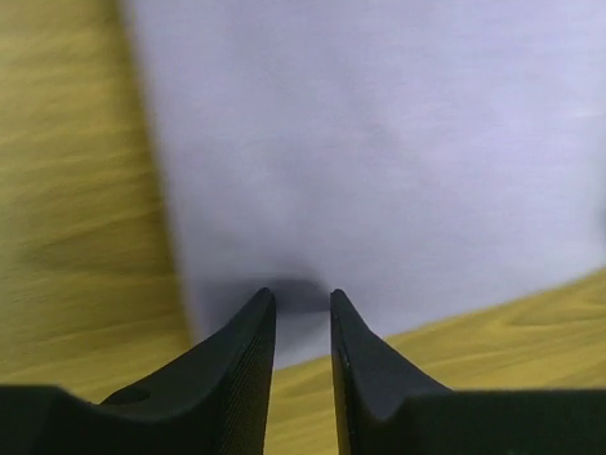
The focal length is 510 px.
Input: What is the Euclidean distance between the surface at (150, 197) and the surface at (288, 101), in centimeters? Reply in plain English.
Output: A straight line from the surface at (150, 197) to the surface at (288, 101) would be 4 centimeters long.
Input: Work out how far the surface at (595, 205) is from the camera's viewpoint. Give it in centimeters. Reply in plain English.
Output: The range from the camera to the surface at (595, 205) is 19 centimeters.
Input: which is deeper the surface at (540, 49) or the surface at (288, 101)
Reply in plain English.
Output: Between the surface at (288, 101) and the surface at (540, 49), the one that lies farther from the camera is the surface at (540, 49).
Input: How far do you reckon the surface at (206, 300) is from the surface at (368, 289), in centimeters? Reply in plain English.
Output: The vector from the surface at (206, 300) to the surface at (368, 289) has a length of 5 centimeters.
Input: Find the depth of the surface at (368, 289). Give it in centimeters. Reply in plain English.
Output: The surface at (368, 289) appears at a camera distance of 17 centimeters.
Input: Could you work out the distance between the surface at (540, 49) and the surface at (595, 205), in centimeters? Reply in plain English.
Output: Measured in 3D, the distance from the surface at (540, 49) to the surface at (595, 205) is 7 centimeters.
Input: What's the range from the camera to the surface at (591, 223), in centimeters? Reply in plain English.
Output: In this image, the depth of the surface at (591, 223) is roughly 20 centimeters.
Input: What is the depth value of the surface at (150, 197), in centimeters? Reply in plain English.
Output: The distance from the camera to the surface at (150, 197) is 13 centimeters.
